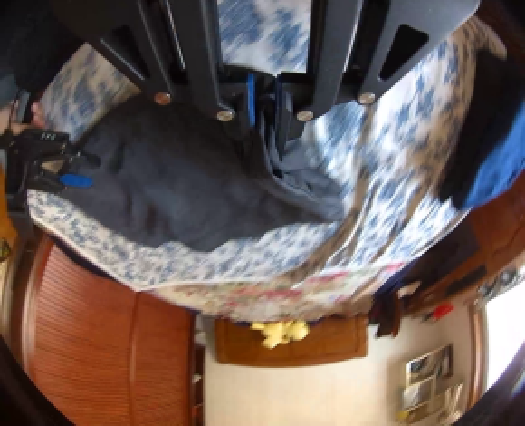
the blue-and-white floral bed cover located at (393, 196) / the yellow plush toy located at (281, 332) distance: 1530 millimetres
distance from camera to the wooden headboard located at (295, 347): 1489 millimetres
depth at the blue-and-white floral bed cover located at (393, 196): 345 millimetres
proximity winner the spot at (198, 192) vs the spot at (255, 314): the spot at (198, 192)
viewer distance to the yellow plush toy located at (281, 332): 1446 millimetres
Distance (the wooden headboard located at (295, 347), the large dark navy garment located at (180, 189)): 1804 millimetres
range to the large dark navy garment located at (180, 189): 281 millimetres
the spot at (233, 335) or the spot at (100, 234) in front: the spot at (100, 234)
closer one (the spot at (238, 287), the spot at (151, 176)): the spot at (151, 176)
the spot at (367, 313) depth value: 1417 millimetres
